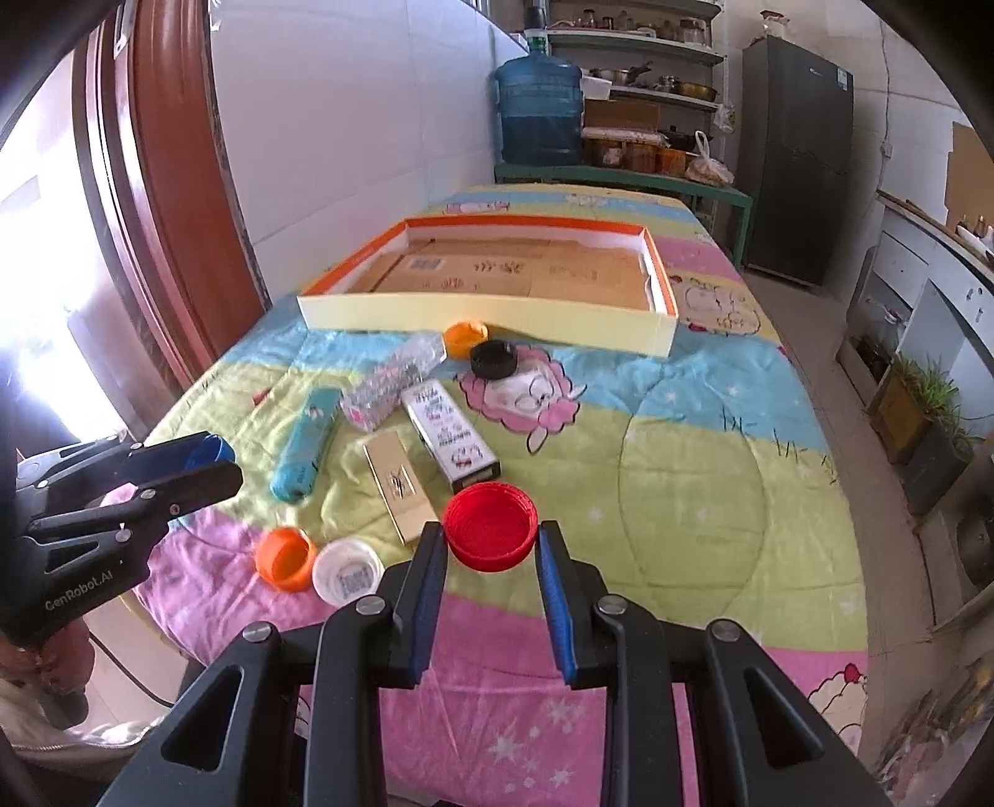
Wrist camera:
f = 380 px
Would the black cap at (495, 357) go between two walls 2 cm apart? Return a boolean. false
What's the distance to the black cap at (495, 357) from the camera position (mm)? 243 mm
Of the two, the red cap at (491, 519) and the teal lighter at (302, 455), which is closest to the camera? the red cap
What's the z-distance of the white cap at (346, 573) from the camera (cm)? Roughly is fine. 15 cm
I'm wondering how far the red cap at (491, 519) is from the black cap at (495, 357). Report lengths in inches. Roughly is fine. 6 in
